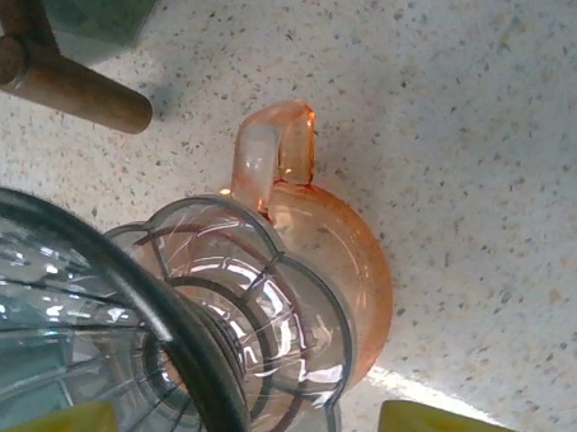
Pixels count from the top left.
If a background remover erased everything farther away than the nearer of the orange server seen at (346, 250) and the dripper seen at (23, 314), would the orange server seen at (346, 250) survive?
no
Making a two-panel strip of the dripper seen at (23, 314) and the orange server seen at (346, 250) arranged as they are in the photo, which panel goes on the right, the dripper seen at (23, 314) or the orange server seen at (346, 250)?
the orange server
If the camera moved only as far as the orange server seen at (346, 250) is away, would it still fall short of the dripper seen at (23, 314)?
no
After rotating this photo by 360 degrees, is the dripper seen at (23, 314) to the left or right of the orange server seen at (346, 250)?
left
